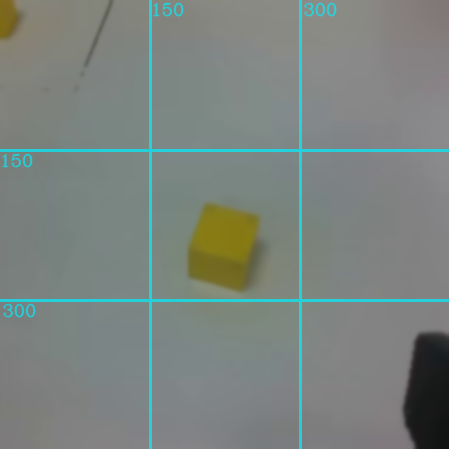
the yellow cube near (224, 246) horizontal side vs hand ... right
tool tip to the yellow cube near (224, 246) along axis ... 0.239 m
